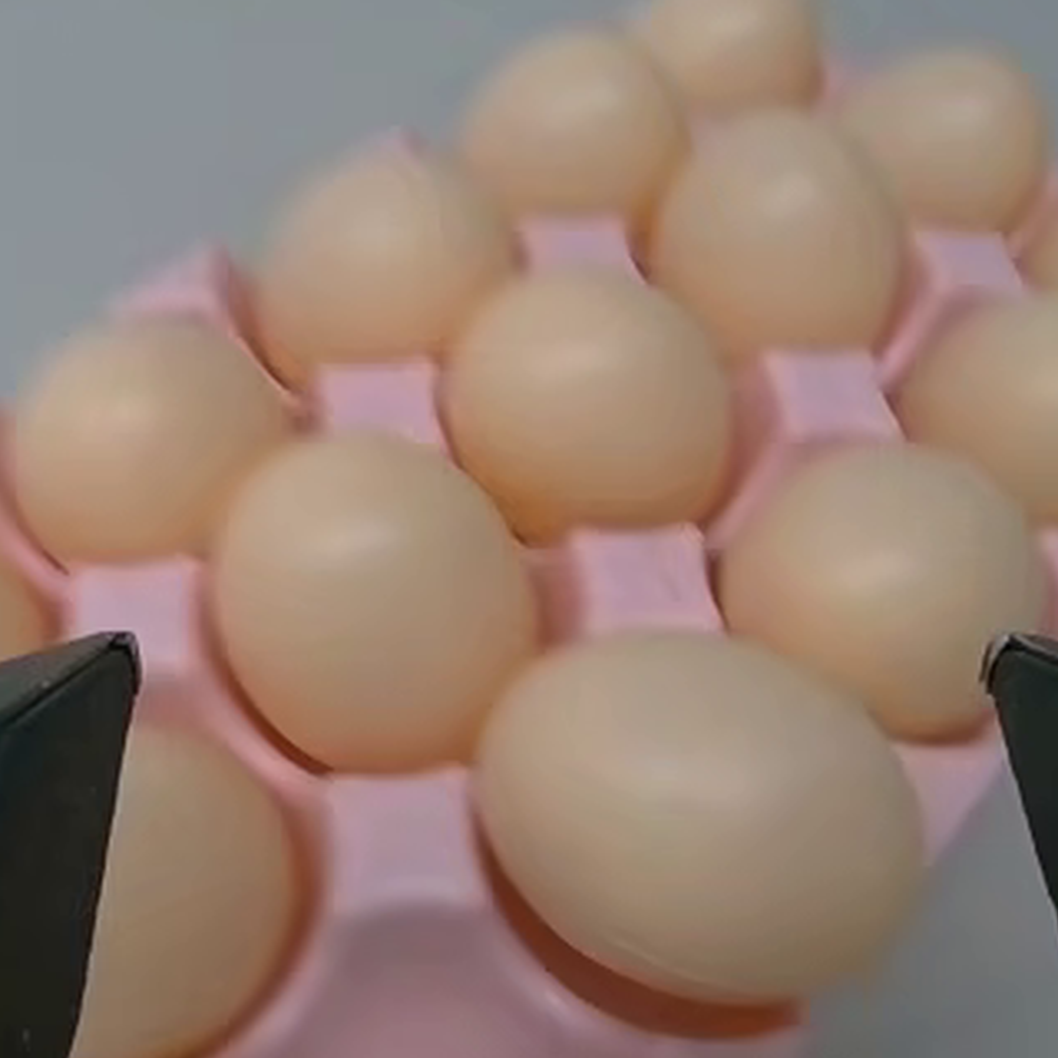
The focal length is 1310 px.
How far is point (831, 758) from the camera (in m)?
0.138
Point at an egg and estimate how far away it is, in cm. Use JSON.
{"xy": [692, 808], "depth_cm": 13.2}
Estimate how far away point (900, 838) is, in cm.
14.1
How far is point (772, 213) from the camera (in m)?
0.197
